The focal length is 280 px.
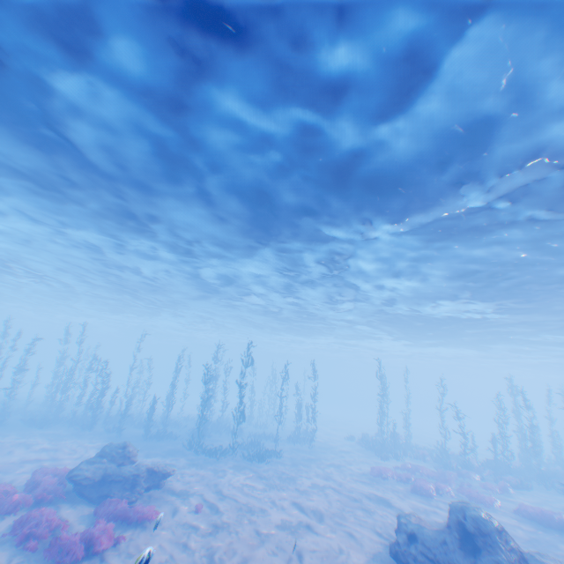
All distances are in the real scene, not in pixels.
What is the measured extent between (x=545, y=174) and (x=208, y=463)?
22.0m

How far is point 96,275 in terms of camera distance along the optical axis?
25859 mm

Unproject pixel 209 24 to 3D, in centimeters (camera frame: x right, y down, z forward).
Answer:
(-158, -560, 613)

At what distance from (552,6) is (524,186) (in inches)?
228

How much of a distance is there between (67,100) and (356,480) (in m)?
23.2

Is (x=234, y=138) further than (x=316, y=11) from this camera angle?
Yes

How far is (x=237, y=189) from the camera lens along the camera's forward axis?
11562 mm

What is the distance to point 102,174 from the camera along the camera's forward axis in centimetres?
1158

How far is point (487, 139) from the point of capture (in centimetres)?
810

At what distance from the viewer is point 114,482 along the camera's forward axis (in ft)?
40.2

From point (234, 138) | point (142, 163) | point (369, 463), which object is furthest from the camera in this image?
point (369, 463)

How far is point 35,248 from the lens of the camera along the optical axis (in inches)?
822

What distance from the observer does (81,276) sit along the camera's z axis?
2670cm

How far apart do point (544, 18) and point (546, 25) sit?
0.59 ft

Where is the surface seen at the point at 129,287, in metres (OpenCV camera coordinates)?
(-15.68, 0.59, 28.92)

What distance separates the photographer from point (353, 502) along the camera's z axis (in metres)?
14.5

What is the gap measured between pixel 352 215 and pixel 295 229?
295 cm

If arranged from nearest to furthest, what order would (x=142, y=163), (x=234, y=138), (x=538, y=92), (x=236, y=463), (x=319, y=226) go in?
1. (x=538, y=92)
2. (x=234, y=138)
3. (x=142, y=163)
4. (x=319, y=226)
5. (x=236, y=463)

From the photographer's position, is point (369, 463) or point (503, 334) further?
point (503, 334)

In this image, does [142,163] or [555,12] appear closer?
[555,12]

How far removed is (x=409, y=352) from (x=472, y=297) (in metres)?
35.2

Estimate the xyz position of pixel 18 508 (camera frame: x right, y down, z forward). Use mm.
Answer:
(-9671, 8310, 10367)

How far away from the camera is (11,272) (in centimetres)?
2827
